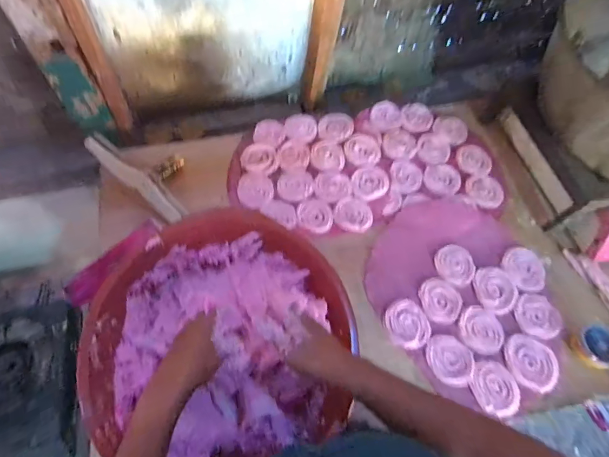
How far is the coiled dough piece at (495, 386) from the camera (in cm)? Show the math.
Opposite edges: (495, 361), (495, 417)
Physical size ≈ 9.2 cm
Size in pixels = 417 − 361 = 56 px
Focal length ≈ 370 px
Depth = focal length × physical size ÷ size in pixels = 370 × 9.2 ÷ 56 = 60.8 cm
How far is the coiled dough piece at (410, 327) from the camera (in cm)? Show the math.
Opposite edges: (394, 302), (421, 348)
Physical size ≈ 9.4 cm
Size in pixels = √((421 − 394)² + (348 − 302)²) = 53 px
Depth = focal length × physical size ÷ size in pixels = 370 × 9.4 ÷ 53 = 65.6 cm
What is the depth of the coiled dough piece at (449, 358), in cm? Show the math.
Opposite edges: (450, 335), (450, 386)
Physical size ≈ 8.6 cm
Size in pixels = 386 − 335 = 51 px
Depth = focal length × physical size ÷ size in pixels = 370 × 8.6 ÷ 51 = 62.4 cm
